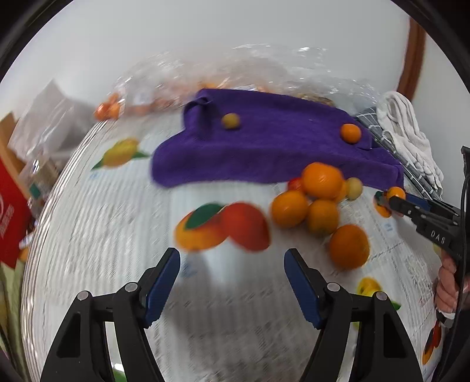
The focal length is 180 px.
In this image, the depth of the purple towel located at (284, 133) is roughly 26.2 cm.
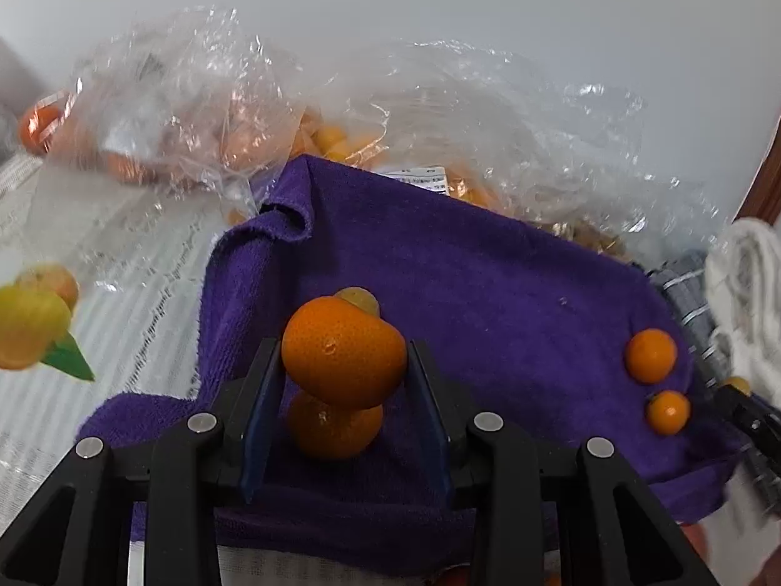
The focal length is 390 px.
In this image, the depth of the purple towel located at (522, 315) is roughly 23.6 cm.
